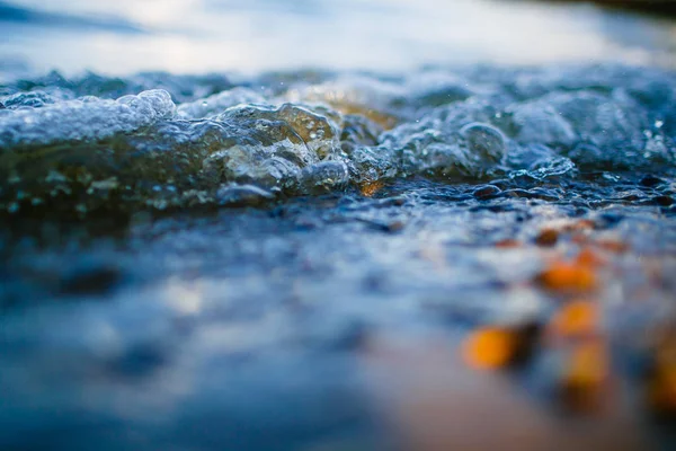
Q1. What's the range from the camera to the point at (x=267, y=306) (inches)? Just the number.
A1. 7.2

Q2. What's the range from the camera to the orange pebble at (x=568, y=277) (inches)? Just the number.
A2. 7.8

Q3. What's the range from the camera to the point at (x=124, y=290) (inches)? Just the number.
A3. 7.5

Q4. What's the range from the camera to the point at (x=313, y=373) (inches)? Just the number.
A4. 6.2

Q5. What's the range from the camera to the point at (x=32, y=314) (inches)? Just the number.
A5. 7.0

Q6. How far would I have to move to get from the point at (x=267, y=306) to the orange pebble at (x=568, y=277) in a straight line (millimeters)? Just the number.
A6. 103

